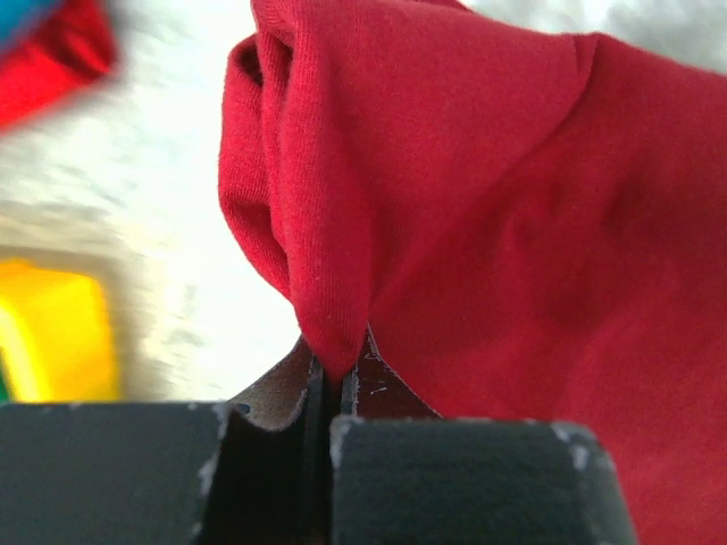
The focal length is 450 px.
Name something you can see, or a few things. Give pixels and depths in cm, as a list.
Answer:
- dark red t-shirt [511, 227]: 17.1 cm

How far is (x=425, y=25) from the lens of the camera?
117mm

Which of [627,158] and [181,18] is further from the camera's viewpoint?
[181,18]

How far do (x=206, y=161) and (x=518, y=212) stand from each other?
0.145m

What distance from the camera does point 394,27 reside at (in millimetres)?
111

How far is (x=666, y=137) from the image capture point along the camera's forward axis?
155mm

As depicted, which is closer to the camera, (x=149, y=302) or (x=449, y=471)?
(x=449, y=471)

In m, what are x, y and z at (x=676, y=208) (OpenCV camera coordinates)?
(0.116, -0.025, 0.163)

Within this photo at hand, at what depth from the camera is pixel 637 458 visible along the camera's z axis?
0.198m

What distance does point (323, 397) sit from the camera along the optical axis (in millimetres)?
83

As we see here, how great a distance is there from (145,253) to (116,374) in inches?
3.49

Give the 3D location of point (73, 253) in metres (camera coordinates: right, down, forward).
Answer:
(-0.166, -0.012, 0.254)

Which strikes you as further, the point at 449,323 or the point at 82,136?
the point at 82,136

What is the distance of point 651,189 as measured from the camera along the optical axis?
0.532 ft

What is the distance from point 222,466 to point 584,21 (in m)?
0.186

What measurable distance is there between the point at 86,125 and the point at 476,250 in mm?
200

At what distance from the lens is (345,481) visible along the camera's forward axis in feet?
0.100

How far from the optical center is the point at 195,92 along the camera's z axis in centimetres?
20.1
